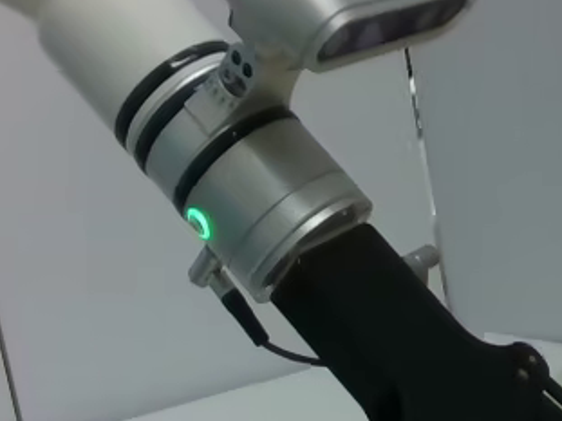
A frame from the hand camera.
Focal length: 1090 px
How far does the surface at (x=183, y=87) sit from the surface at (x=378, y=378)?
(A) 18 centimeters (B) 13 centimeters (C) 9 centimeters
B
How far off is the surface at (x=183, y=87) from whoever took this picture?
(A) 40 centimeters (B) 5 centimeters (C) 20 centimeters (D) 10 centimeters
A
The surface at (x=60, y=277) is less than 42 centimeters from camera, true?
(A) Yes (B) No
B
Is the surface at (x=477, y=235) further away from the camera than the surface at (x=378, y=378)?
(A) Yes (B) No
A
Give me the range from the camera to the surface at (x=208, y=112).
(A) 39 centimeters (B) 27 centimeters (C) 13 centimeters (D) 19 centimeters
A
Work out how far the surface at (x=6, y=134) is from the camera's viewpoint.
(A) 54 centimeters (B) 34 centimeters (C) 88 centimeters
C
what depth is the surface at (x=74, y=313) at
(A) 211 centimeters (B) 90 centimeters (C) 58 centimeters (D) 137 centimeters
B
